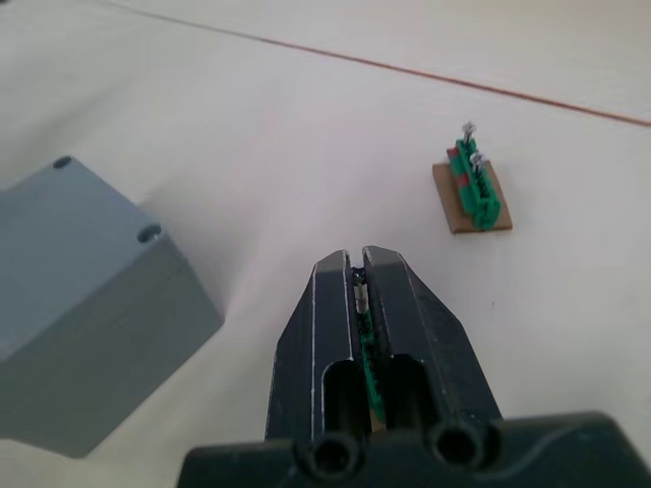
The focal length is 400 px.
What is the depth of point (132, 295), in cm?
11.7
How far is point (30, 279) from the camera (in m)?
0.11
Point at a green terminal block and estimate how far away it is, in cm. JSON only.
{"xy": [480, 202], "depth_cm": 15.8}
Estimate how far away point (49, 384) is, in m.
0.11
